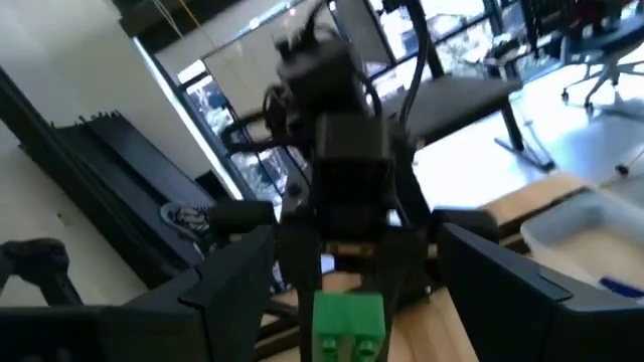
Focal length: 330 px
1. Depth check: is pixel (16, 201) in front of pixel (303, 68) from the camera's point of view? Return a boolean.
False
2. How far does pixel (91, 70) sit from pixel (544, 160)?
~3.83 metres.
3. Give me the depth of pixel (544, 160).
~2.29 metres.
4. Along the viewing direction, how far away is pixel (628, 38)?
~2.43 metres.
5. Looking at this photo, what's the depth of pixel (208, 117)?
~3.42 metres.
6. Tell which is farther away: pixel (45, 144) or pixel (91, 70).
Pixel (91, 70).
7. How far is pixel (16, 201) located from pixel (208, 117)?
~1.68 metres.
